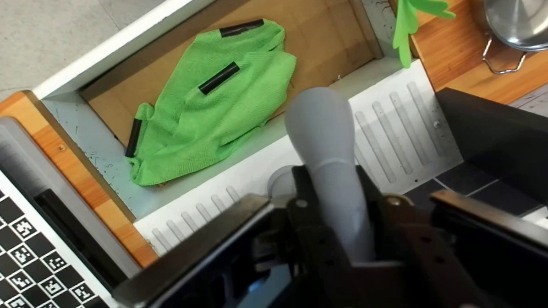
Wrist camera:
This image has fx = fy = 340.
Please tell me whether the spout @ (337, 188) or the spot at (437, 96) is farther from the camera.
the spot at (437, 96)
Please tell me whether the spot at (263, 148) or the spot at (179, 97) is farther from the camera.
the spot at (179, 97)
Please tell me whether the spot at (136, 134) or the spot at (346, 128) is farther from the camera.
the spot at (136, 134)
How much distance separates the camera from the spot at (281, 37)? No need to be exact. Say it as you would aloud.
three hundred sixty-seven millimetres
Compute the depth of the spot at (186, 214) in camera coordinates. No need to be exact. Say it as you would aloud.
three hundred twenty-nine millimetres
